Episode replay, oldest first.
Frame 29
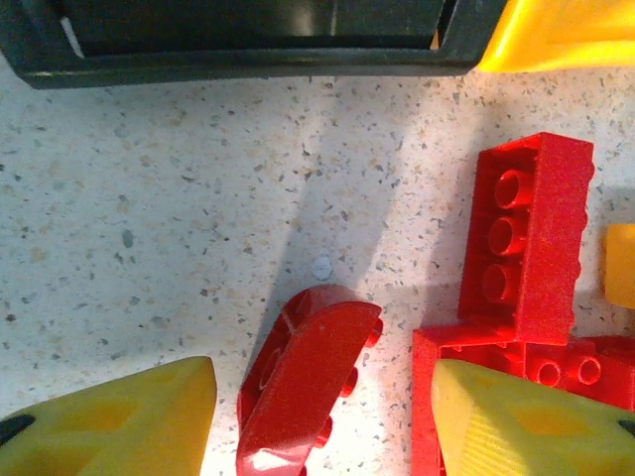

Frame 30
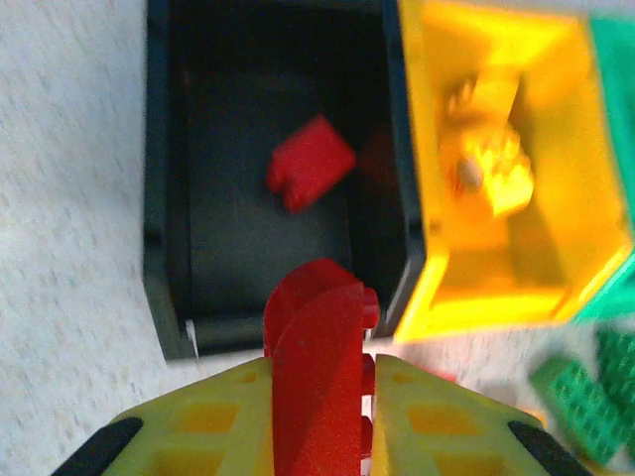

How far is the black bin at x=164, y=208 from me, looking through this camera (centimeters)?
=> About 15.3 centimeters
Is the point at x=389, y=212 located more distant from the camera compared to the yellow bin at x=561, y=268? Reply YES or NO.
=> NO
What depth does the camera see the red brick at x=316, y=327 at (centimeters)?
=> About 7.5 centimeters
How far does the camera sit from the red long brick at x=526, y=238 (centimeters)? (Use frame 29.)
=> About 12.2 centimeters
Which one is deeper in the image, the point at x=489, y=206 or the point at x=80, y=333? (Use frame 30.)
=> The point at x=489, y=206
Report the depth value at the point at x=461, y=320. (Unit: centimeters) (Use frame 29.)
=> About 14.2 centimeters
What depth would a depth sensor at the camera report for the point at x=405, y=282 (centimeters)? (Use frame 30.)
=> About 18.2 centimeters
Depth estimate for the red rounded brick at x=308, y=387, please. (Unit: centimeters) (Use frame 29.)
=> About 10.6 centimeters
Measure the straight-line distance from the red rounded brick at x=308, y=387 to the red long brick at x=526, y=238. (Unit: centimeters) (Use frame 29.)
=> About 8.2 centimeters
